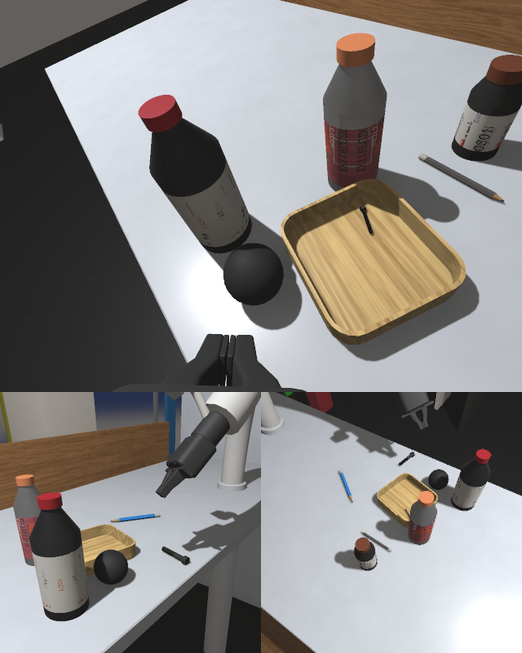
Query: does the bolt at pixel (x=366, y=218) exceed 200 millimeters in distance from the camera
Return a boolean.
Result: True
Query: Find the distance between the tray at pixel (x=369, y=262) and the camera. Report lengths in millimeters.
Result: 289 millimeters.
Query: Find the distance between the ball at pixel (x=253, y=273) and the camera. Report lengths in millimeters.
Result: 253 millimeters.
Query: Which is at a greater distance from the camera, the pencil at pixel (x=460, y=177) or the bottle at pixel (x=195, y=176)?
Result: The pencil.
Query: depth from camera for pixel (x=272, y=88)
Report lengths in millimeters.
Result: 528 millimeters.
